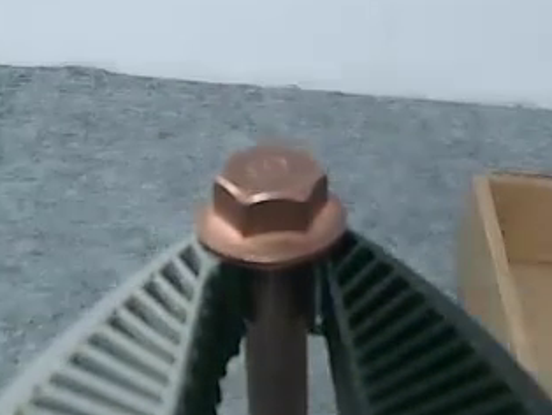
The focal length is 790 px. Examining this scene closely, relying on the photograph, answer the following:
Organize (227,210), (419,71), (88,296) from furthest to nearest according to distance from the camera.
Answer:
(419,71), (88,296), (227,210)

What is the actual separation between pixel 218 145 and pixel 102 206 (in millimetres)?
60

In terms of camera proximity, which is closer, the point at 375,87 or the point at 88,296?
the point at 88,296

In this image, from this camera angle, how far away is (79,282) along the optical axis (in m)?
0.287

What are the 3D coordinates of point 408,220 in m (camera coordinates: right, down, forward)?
(0.053, 0.005, 0.315)

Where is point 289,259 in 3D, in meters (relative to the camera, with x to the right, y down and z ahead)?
(0.002, 0.007, 0.109)

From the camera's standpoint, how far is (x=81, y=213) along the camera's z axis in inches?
12.39

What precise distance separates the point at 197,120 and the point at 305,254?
26.2 centimetres

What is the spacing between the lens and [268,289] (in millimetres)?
115

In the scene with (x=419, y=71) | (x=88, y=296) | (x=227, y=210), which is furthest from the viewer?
(x=419, y=71)

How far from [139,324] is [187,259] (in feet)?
0.049

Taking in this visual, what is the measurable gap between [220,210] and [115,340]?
2.5 centimetres

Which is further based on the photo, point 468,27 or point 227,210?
point 468,27

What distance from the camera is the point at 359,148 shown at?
13.83 inches

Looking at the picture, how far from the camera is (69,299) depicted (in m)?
0.281

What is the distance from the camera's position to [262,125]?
364mm

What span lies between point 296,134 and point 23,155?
0.116 m

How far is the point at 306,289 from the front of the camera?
11.6 cm

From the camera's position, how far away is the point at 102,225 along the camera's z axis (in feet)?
1.015

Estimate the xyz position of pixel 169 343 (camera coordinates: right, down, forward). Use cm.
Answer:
(-1.2, 1.6, 9.7)

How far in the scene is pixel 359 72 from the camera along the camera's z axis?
0.398 m

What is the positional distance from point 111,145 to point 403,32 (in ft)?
0.493
